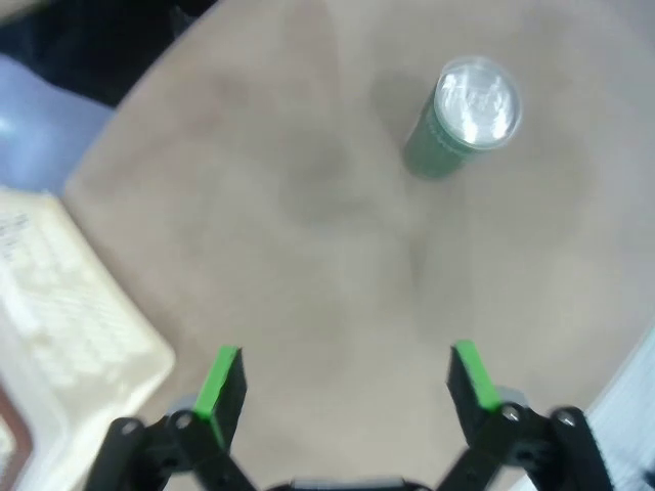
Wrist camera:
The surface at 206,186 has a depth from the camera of 336 mm.
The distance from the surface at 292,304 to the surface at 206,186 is 137 mm.
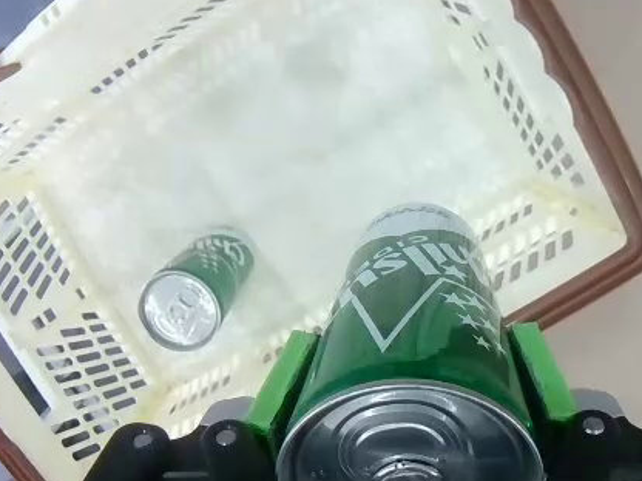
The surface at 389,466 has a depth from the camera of 102 mm.
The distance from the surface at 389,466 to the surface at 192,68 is 383 mm.
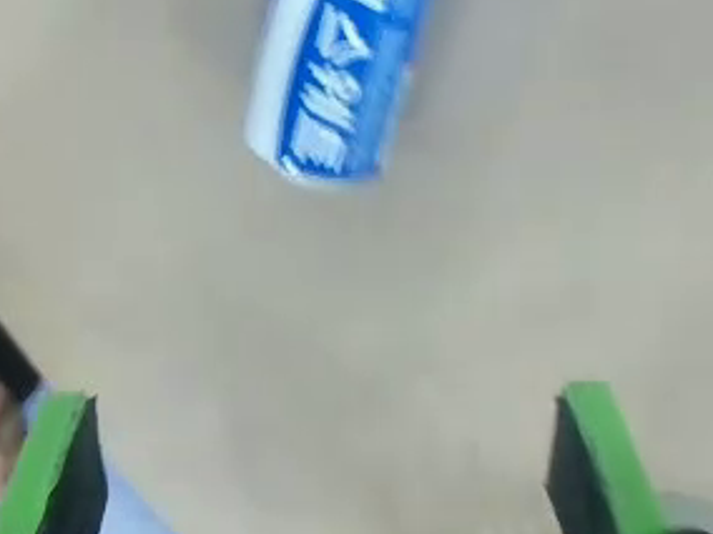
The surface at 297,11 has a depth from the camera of 275 mm.
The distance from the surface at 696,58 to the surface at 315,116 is 139 mm.
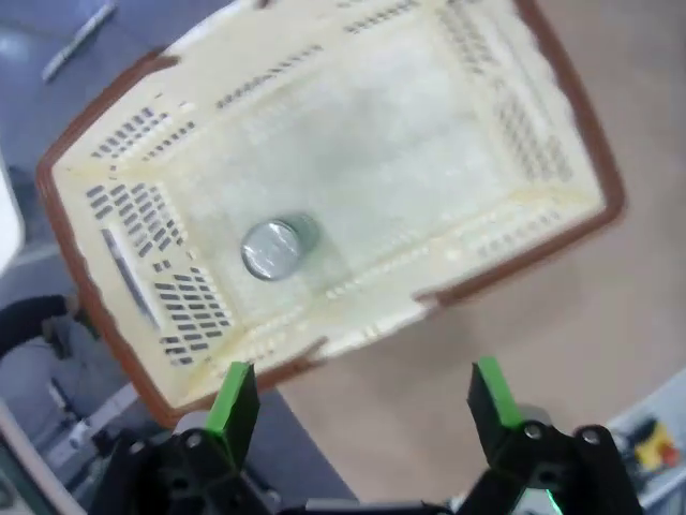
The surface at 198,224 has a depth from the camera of 448 mm.
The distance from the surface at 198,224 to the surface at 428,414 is 373 mm.
